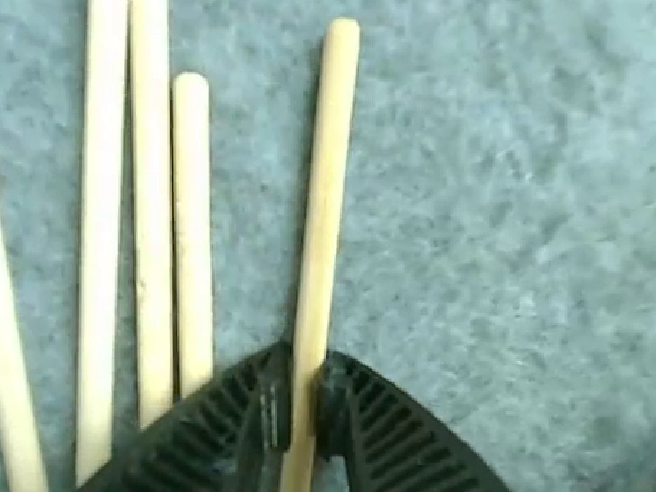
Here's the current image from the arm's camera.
For this image, determine the depth of pixel [444, 368]. Measure in metres.

0.119

Depth to pixel [518, 269], please. Measure in metres.

0.116

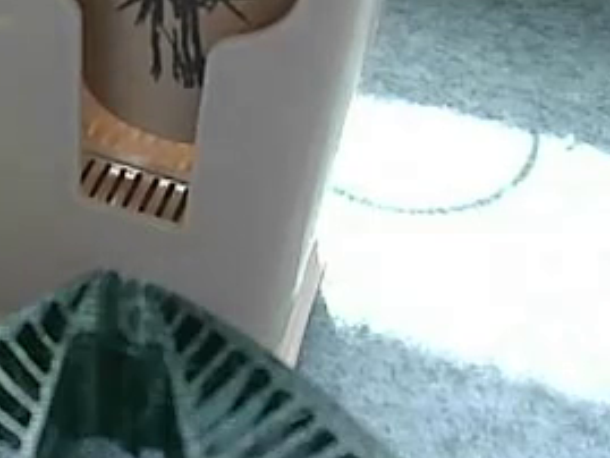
For this image, determine the depth of pixel [53, 397]. Measure in metres.

0.109

Depth to pixel [497, 329], please. Measure in metres.

0.268

